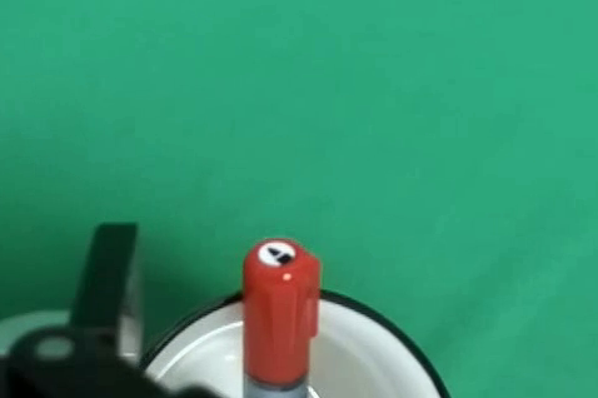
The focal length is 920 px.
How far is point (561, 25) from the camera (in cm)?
37.5
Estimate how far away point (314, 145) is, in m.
0.34
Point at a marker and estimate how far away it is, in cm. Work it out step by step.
Location: (279, 264)
Edge pixels: (245, 342), (308, 345)
Apparent size = √((308 − 245)² + (345 − 342)²) = 63 px
Actual size ≈ 1.6 cm
Depth = focal length × actual size ÷ apparent size = 920 × 1.6 ÷ 63 = 23.4 cm
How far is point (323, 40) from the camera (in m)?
0.35
